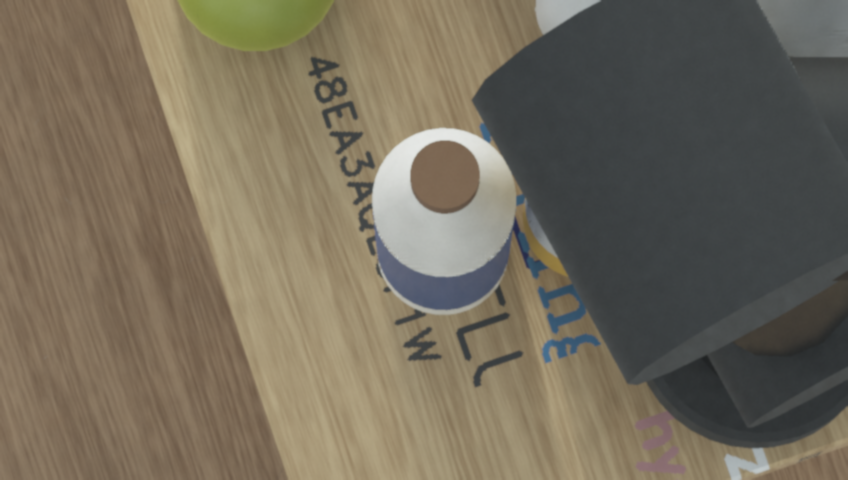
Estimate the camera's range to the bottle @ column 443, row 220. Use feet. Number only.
4.7
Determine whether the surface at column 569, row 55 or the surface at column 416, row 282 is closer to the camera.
surface at column 569, row 55
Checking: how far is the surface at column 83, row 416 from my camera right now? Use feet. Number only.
7.5
